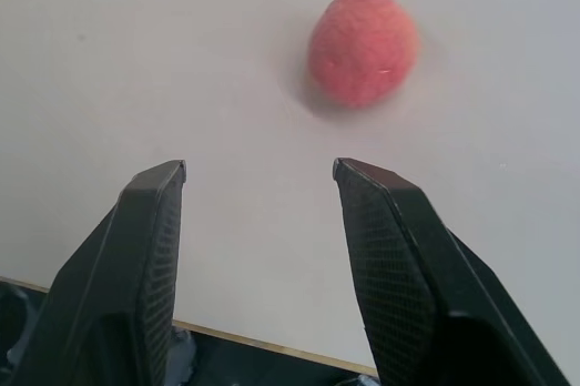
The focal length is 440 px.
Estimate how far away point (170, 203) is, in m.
0.084
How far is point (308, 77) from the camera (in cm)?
28.0
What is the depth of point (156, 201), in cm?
7.6
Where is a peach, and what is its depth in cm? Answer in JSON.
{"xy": [364, 48], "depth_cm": 22.7}
